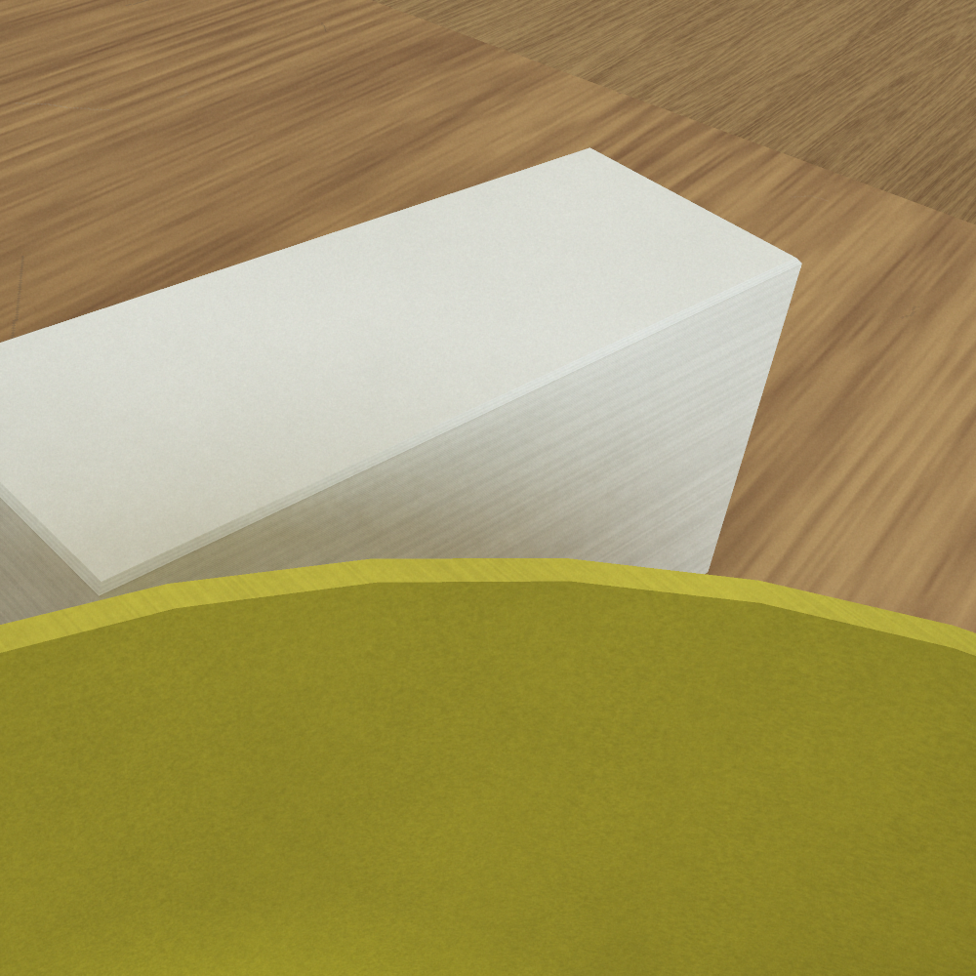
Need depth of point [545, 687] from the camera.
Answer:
12.8 centimeters.
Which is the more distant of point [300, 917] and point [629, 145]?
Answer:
Point [629, 145].
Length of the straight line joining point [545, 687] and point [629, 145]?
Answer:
37.0 centimeters.
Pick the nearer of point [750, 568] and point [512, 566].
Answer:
Point [512, 566].
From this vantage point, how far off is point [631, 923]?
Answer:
15.0 centimeters.
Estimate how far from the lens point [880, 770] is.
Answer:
13.0 centimeters.
